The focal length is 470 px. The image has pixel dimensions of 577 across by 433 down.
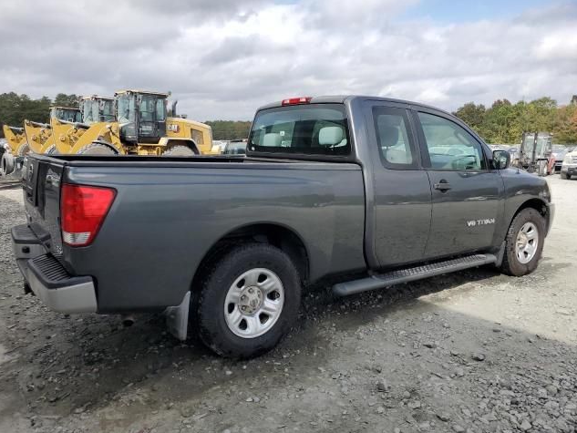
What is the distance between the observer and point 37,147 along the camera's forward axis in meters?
16.2

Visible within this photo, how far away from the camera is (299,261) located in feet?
12.2

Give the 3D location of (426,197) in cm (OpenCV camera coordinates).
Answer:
(121, -17, 418)

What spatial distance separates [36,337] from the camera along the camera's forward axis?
3694 millimetres

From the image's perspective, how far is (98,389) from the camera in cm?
298

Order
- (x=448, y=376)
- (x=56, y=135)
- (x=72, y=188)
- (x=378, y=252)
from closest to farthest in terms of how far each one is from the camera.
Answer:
(x=72, y=188) → (x=448, y=376) → (x=378, y=252) → (x=56, y=135)

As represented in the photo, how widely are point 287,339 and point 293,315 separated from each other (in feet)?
1.02

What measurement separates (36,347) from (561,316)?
4397 mm

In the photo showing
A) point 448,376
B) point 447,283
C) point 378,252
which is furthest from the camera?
point 447,283

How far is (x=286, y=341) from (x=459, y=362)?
1279 mm

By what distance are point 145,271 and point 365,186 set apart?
1846mm

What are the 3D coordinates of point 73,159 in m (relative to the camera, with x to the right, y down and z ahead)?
(-1.80, -0.48, 3.98)

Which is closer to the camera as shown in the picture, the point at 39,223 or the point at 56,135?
the point at 39,223

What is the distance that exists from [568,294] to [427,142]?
7.32ft

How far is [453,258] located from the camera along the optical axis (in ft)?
15.9

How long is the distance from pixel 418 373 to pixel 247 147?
3077 mm

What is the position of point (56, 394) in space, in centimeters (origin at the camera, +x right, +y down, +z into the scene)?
(-142, 109, 292)

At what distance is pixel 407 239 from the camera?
4.12 metres

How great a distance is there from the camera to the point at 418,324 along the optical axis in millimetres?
4045

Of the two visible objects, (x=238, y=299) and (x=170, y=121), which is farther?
(x=170, y=121)

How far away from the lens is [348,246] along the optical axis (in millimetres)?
3759

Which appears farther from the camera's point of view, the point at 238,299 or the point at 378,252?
the point at 378,252

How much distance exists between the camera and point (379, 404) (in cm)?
287
